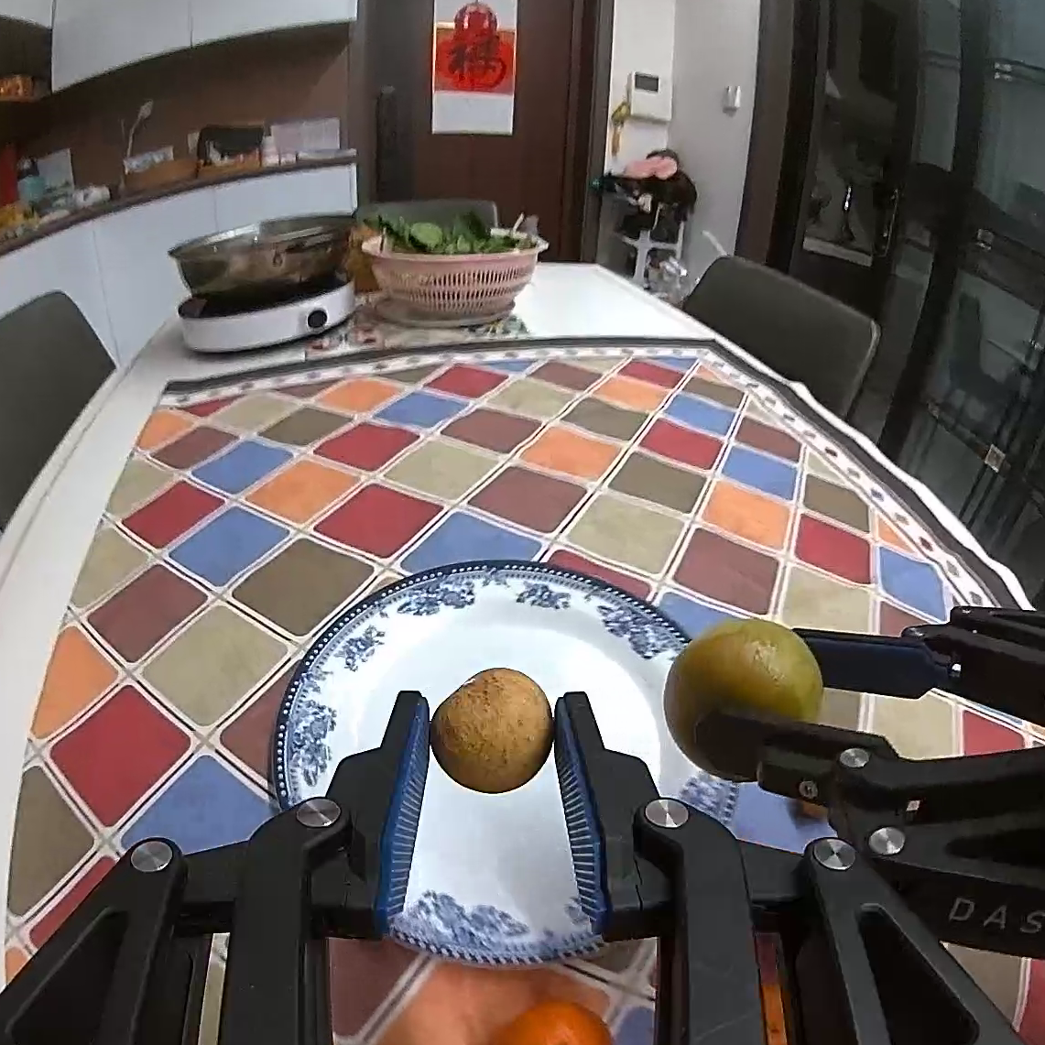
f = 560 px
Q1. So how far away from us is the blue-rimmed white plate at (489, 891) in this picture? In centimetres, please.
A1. 19.7 cm.

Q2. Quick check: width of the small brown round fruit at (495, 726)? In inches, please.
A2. 1.0 in.

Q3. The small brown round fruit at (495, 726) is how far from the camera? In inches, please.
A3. 4.4 in.

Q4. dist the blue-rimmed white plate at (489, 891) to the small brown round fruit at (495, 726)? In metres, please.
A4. 0.129 m.

